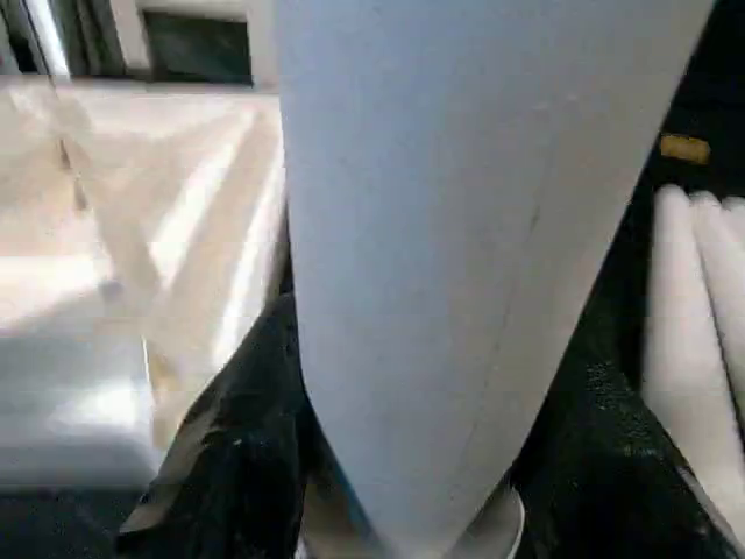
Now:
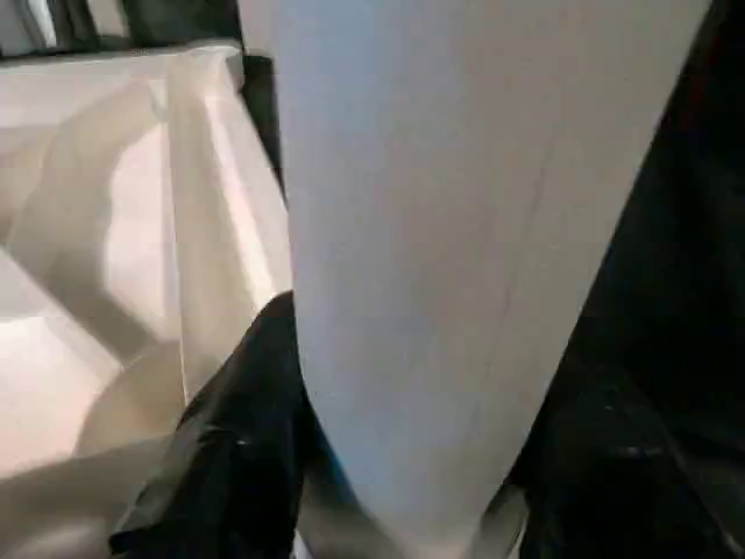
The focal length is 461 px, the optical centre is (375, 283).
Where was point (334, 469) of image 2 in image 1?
on the gripper
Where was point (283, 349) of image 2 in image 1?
on the gripper
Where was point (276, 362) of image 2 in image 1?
on the gripper
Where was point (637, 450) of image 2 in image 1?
on the gripper
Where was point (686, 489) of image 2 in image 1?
on the gripper
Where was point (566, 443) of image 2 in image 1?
on the gripper
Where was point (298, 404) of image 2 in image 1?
on the gripper
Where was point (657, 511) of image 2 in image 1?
on the gripper
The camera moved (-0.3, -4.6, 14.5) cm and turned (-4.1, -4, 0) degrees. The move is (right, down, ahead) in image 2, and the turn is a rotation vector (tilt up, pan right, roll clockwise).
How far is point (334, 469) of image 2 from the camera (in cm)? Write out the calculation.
Same point in image 1: it moves with the camera, so can't triangulate
Depth by eye ≈ 7.6 cm
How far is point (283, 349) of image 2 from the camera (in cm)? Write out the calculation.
Same point in image 1: it moves with the camera, so can't triangulate
Depth by eye ≈ 7.8 cm
